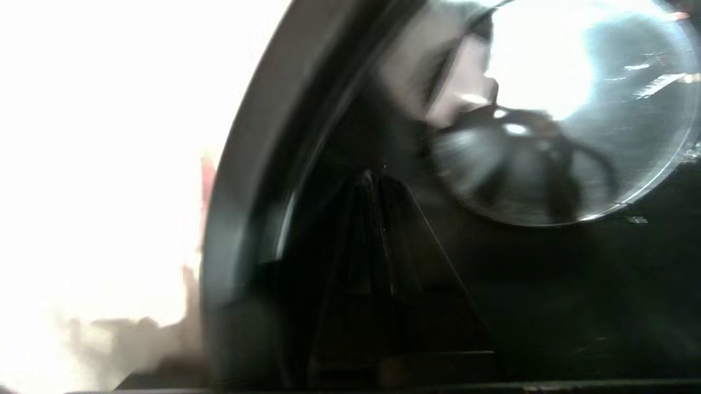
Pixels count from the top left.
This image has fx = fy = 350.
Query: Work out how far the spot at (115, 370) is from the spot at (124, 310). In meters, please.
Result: 0.157 metres
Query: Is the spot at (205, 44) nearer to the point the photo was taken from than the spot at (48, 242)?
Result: yes
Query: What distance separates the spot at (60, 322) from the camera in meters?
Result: 0.607 metres
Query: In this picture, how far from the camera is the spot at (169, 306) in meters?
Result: 0.508 metres
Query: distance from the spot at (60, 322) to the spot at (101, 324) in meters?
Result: 0.101 metres
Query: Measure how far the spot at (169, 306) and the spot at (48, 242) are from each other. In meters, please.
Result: 0.207 metres
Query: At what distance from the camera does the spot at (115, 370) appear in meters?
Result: 0.610 metres
